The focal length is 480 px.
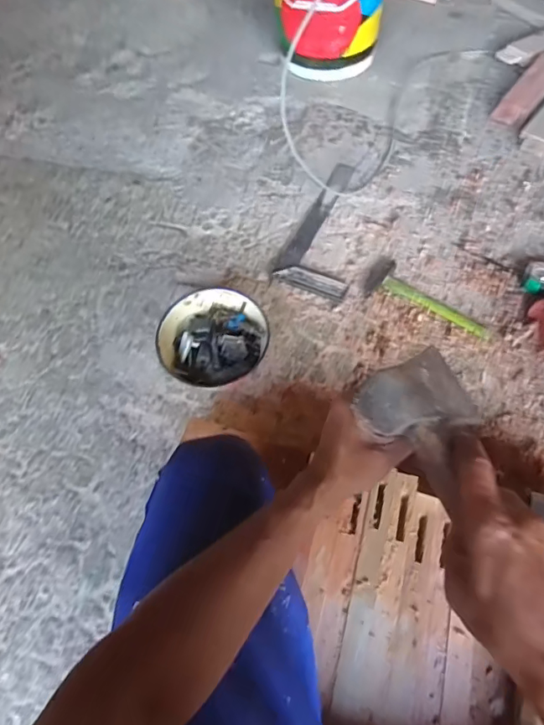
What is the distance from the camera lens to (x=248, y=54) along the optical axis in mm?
1359

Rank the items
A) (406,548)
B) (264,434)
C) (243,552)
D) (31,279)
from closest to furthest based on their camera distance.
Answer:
1. (243,552)
2. (406,548)
3. (264,434)
4. (31,279)

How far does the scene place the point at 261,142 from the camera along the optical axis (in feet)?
3.788

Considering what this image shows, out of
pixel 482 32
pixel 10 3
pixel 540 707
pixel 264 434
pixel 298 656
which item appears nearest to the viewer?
pixel 540 707

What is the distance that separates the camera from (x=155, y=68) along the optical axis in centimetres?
134.7

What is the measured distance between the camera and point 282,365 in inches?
34.08

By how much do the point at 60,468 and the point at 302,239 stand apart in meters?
0.619

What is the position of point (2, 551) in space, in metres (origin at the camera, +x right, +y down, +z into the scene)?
(-0.393, 0.275, 0.741)

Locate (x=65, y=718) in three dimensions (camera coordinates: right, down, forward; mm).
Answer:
(-124, 215, 309)

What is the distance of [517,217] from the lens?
97.0 centimetres

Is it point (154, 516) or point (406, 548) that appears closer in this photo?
point (154, 516)

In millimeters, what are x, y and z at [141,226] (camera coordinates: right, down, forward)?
(-280, -297, 1042)

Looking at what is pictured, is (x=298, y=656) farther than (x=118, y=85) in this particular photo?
No

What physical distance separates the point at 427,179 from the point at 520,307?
1.213 feet

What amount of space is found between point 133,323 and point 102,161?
1.661 ft

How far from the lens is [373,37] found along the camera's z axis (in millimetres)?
1200

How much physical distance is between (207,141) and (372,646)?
3.644 feet

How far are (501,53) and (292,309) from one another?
99.5 centimetres

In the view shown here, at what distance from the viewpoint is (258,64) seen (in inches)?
52.73

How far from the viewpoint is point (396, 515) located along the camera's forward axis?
0.605 metres

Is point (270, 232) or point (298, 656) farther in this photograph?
point (270, 232)

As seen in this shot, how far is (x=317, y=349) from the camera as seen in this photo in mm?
873

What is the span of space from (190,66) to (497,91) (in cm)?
83.5
